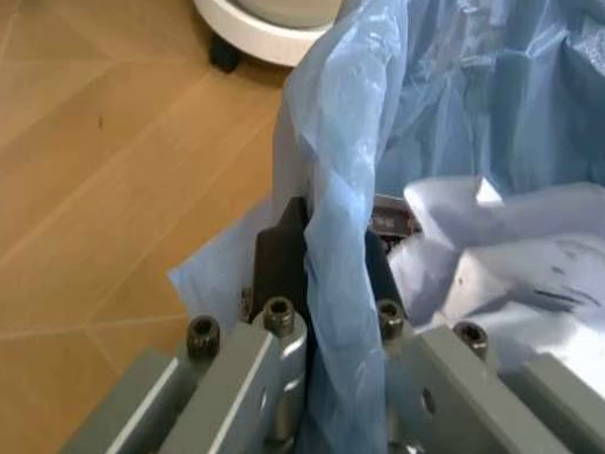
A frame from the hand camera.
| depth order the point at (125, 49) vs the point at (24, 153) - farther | the point at (125, 49) |
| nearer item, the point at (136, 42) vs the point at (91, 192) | the point at (91, 192) |
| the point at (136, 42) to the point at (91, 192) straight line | 11 inches |
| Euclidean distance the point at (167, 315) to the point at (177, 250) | 3 inches |
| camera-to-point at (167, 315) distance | 19 inches |
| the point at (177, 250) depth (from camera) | 21 inches |
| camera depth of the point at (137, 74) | 26 inches |
